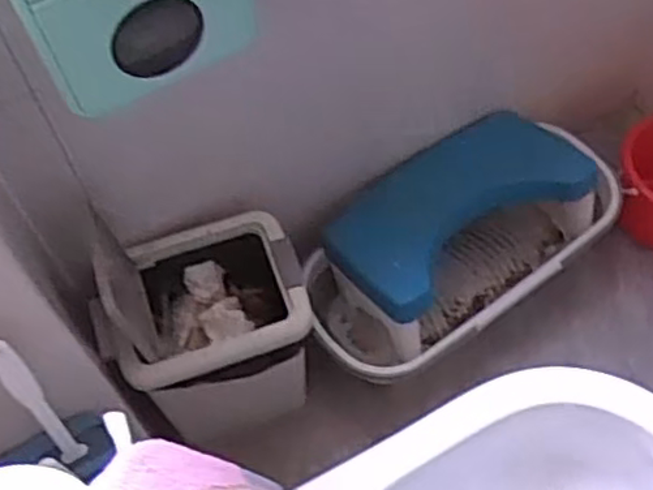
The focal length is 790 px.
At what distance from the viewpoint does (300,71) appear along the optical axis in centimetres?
127.2

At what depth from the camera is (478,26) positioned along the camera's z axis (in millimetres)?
1320

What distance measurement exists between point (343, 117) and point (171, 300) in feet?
1.608

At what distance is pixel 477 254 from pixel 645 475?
55.9cm

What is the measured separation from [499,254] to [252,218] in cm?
49.9

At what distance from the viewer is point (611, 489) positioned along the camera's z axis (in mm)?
906

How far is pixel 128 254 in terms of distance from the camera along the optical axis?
1.045 meters

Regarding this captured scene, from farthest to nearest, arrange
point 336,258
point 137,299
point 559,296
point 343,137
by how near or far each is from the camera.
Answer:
point 343,137 > point 559,296 > point 336,258 > point 137,299

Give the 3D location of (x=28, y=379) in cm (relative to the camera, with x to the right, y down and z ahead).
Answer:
(-25.1, 11.3, 67.4)

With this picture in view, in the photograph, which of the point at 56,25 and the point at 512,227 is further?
the point at 512,227

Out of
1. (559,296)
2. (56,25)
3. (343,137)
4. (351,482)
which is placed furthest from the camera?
(343,137)

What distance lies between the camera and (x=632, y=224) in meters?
1.304

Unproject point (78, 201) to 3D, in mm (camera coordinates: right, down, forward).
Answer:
(-287, -51, 928)

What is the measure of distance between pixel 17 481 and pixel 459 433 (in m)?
0.484

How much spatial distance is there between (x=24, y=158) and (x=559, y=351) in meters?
0.858

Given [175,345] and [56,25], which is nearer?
[56,25]

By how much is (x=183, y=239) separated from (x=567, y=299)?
0.649 meters

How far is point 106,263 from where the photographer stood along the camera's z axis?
102.2 cm

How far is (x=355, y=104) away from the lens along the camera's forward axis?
54.54 inches

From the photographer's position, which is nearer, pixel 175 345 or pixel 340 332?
pixel 175 345

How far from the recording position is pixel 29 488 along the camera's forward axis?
1.579 ft

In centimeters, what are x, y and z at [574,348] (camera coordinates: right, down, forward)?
(40.4, 16.9, 127.8)

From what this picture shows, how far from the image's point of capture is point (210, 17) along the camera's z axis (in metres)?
0.672
